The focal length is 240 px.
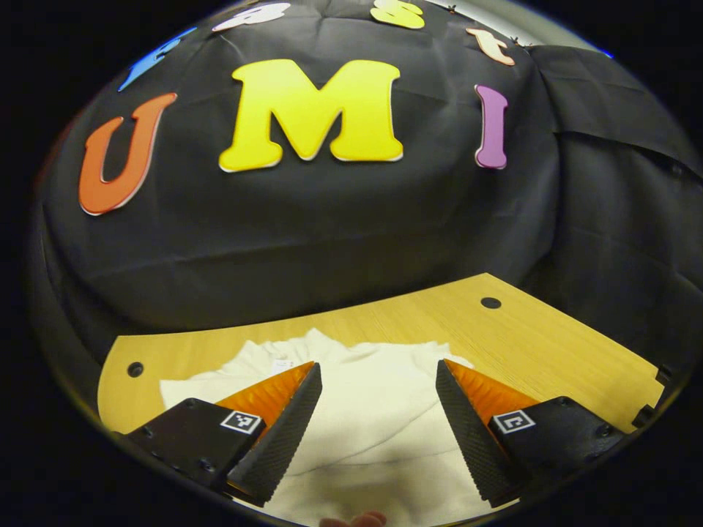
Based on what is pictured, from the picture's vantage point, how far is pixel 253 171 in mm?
379

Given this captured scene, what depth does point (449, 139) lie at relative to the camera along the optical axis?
449 mm

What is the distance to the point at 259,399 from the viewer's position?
9.0 cm

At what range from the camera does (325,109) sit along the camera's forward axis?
36.1cm

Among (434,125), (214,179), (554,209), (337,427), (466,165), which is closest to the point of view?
(337,427)

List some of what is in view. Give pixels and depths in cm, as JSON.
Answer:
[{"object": "wooden table", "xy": [547, 345], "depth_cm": 30.7}, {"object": "cream garment", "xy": [370, 417], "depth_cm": 22.5}]

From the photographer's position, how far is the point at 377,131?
0.406 meters

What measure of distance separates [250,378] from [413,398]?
0.251 meters

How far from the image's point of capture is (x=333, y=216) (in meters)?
0.462

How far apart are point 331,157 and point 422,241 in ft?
0.997

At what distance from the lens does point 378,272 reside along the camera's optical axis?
538 mm

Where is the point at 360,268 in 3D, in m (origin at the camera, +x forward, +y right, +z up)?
(0.525, 0.020, -0.012)

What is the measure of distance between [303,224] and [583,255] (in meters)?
0.931

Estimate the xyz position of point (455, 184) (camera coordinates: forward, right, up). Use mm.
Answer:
(505, 248, 226)

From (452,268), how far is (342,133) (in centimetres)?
48.5

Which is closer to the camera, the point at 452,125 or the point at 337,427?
the point at 337,427

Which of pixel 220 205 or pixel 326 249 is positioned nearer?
pixel 220 205

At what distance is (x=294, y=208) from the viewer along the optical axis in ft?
1.414
